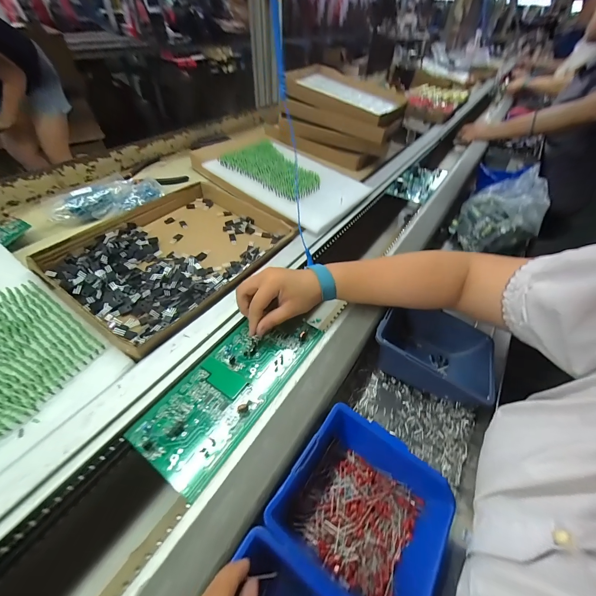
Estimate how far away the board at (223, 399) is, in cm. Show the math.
Opposite edges: (303, 317), (168, 483)
True size ≈ 24.0 cm
Apparent size = √((303 - 168)² + (483 - 317)²) = 214 px
Focal length ≈ 280 px
Distance from the camera = focal length · true size / apparent size = 280 · 24.0 / 214 = 31.4 cm
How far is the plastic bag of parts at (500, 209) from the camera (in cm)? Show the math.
Opposite edges: (450, 232), (547, 188)
True size ≈ 21.5 cm
Apparent size = √((547 - 450)² + (232 - 188)²) = 107 px
Distance from the camera = focal length · true size / apparent size = 280 · 21.5 / 107 = 56.3 cm
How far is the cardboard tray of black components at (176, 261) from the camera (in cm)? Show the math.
Opposite edges: (27, 264), (293, 229)
True size ≈ 42.8 cm
Apparent size = √((293 - 27)² + (264 - 229)²) = 268 px
Distance from the camera = focal length · true size / apparent size = 280 · 42.8 / 268 = 44.7 cm
